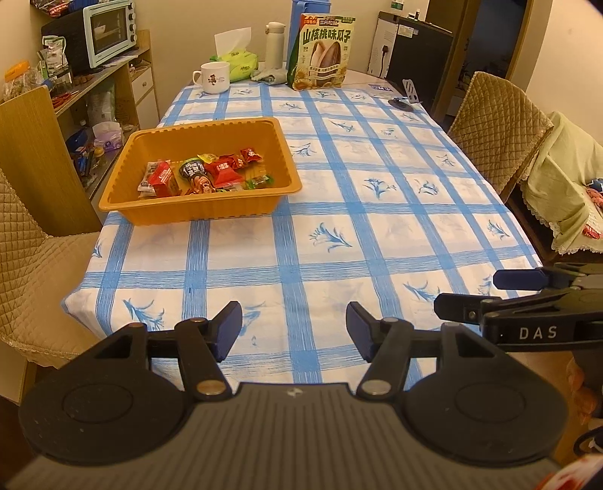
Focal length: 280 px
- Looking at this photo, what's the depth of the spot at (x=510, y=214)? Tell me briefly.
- Its depth is about 47.8 cm.
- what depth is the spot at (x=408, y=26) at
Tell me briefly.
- 89.5 cm, roughly.
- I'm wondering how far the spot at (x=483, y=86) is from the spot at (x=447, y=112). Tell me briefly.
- I'd say 227.8 cm.
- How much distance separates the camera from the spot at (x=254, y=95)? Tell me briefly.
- 70.7 cm from the camera.
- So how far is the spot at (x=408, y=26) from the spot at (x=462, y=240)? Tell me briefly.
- It's about 107.1 cm.
